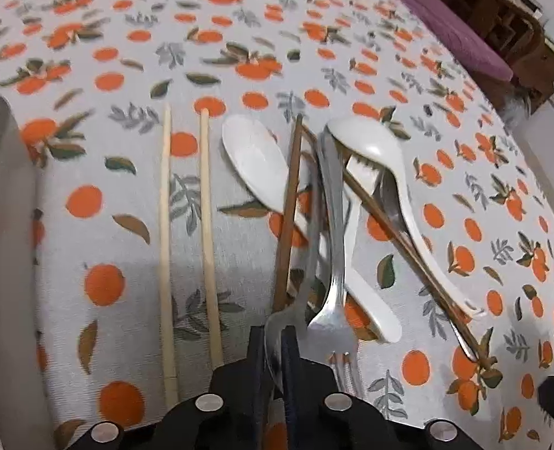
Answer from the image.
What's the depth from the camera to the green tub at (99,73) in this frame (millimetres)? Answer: This image doesn't seem to have a green tub in it.
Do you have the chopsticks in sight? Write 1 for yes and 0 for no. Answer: 1
